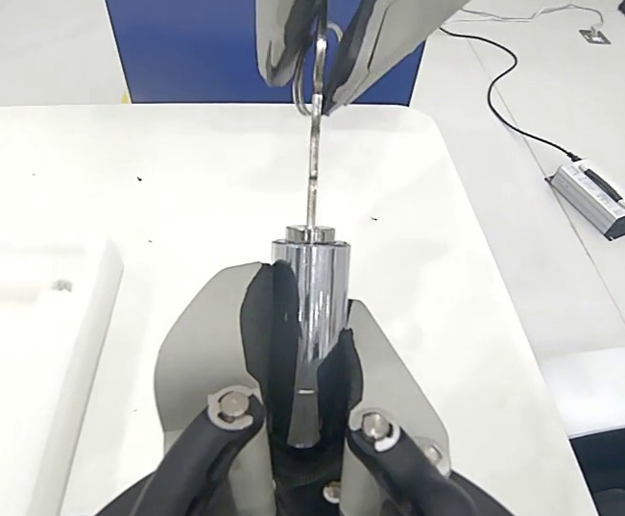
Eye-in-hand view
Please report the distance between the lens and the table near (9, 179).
49.3 cm
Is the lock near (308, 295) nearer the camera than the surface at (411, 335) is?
Yes
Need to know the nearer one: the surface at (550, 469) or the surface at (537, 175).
The surface at (550, 469)
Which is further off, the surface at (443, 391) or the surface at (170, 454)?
The surface at (443, 391)
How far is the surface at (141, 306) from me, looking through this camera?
40.2 cm
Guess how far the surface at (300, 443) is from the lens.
10.6 cm
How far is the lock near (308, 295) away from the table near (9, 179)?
51.4 cm
